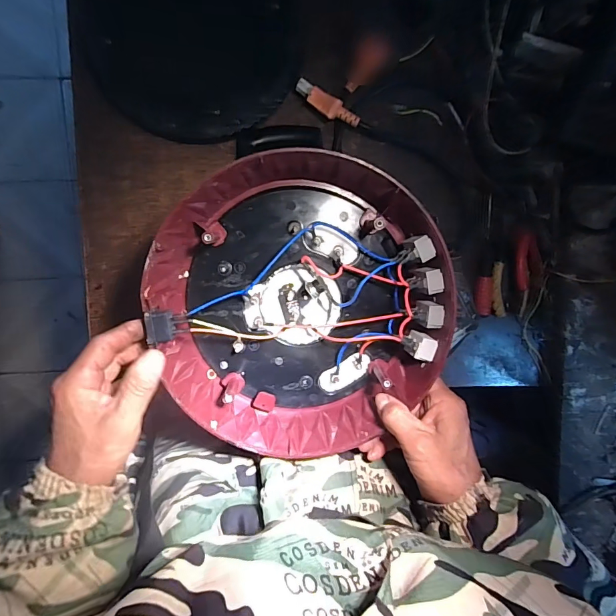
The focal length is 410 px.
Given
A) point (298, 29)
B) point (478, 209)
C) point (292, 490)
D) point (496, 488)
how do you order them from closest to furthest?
point (496, 488)
point (292, 490)
point (298, 29)
point (478, 209)

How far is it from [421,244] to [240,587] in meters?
0.280

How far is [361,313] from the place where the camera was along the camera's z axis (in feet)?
1.293

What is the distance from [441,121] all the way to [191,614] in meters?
0.575

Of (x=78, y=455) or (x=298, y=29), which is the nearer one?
(x=78, y=455)

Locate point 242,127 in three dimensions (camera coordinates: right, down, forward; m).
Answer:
(-0.083, -0.227, 0.513)

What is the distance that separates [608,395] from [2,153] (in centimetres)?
157.1

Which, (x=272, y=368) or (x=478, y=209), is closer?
(x=272, y=368)

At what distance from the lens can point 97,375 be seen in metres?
0.325

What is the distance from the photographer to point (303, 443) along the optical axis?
15.33 inches

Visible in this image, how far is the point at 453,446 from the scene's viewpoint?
342 mm

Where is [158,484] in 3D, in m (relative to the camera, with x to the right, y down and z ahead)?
(-0.147, 0.173, 0.399)

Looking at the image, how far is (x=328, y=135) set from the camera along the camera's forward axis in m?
0.529

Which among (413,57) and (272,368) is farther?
(413,57)

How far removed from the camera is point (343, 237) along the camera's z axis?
0.381 metres

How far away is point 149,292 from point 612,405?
0.641m

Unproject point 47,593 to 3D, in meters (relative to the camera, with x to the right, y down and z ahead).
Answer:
(-0.178, 0.195, 0.278)

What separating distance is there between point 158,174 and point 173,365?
271 millimetres

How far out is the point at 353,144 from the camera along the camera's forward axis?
53.6cm

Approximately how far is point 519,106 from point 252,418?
0.505 m

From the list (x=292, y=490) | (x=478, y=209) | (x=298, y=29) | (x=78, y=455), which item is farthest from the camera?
(x=478, y=209)

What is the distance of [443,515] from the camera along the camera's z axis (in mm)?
338

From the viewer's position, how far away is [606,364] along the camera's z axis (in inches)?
22.87
